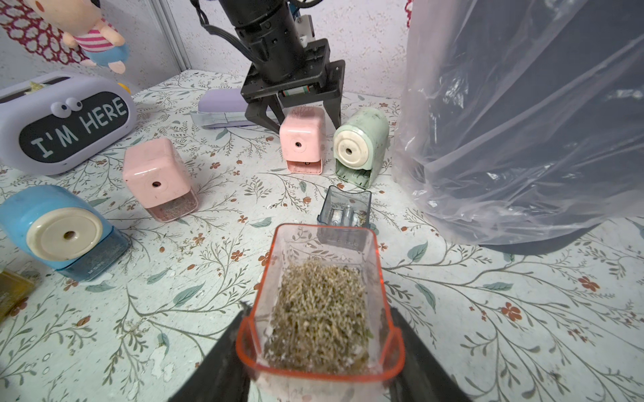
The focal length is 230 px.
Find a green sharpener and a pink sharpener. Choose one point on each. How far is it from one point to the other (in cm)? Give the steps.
Green sharpener: pixel (361, 136), depth ~ 26.1 cm
Pink sharpener: pixel (155, 172), depth ~ 25.0 cm
Offset in the image plane ~ 23.4 cm
Depth offset = 26.1 - 25.0 = 1.1 cm
Total distance = sqrt(offset in the image plane**2 + depth offset**2) = sqrt(23.4**2 + 1.1**2) = 23.4 cm
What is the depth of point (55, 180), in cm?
36.4
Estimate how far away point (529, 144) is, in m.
0.161
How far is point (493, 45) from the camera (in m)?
0.159
